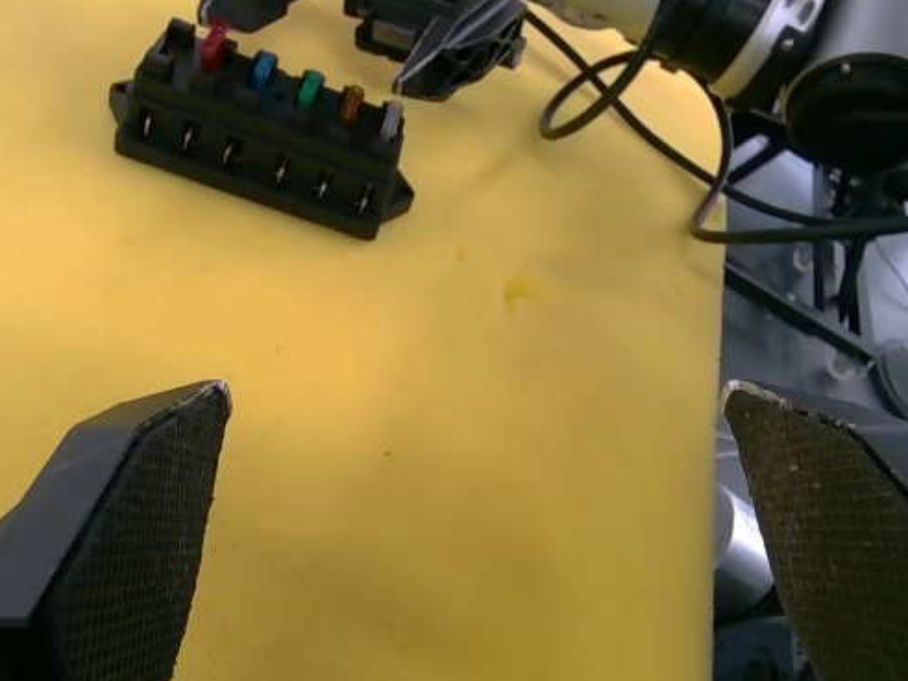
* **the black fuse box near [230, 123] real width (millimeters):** 46
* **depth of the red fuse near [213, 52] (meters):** 0.241
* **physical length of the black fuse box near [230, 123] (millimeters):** 94
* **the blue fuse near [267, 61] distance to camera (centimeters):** 24.7
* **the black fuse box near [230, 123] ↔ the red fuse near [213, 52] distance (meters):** 0.024
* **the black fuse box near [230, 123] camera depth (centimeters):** 24.2
